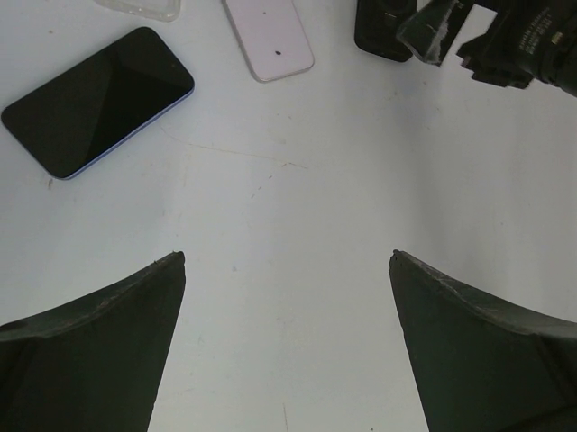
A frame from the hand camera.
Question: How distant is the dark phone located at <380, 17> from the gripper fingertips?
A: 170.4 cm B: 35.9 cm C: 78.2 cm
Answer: B

